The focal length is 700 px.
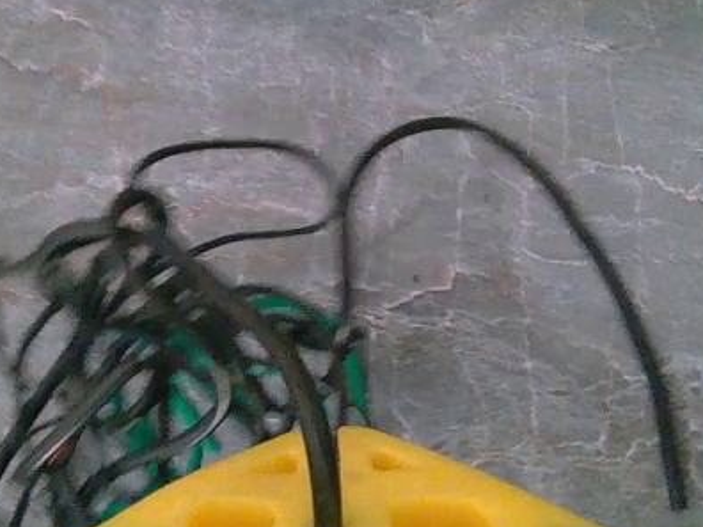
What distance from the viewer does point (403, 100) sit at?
0.523 ft

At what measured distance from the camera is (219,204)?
188 mm

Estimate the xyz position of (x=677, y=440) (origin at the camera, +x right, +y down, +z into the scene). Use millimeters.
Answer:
(57, 31, 126)

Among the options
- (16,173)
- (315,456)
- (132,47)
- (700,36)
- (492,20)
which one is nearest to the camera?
(315,456)

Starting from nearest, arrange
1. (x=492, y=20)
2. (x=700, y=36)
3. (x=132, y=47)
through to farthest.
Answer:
(x=700, y=36), (x=492, y=20), (x=132, y=47)

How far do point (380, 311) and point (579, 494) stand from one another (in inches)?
2.14

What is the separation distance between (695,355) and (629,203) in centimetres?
3.0

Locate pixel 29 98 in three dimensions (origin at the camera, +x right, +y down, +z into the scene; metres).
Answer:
(-0.115, -0.059, 0.240)

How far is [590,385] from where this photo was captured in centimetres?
13.5

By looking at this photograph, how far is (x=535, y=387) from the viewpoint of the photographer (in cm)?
14.0

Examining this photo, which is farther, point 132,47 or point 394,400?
point 132,47

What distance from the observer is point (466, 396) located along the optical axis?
5.83 inches

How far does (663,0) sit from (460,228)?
0.060 meters

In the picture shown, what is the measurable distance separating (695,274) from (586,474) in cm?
4.2

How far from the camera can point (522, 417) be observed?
141 mm

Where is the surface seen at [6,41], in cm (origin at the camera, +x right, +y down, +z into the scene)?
(-13.0, -8.3, 25.1)

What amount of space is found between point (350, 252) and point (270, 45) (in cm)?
6.2

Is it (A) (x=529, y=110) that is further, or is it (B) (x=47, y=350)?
(B) (x=47, y=350)

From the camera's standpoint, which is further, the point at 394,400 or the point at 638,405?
the point at 394,400

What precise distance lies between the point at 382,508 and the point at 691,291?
0.081 m

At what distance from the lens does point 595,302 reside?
5.31 inches

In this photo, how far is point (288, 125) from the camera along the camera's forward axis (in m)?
0.177

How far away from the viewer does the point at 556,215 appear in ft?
0.458
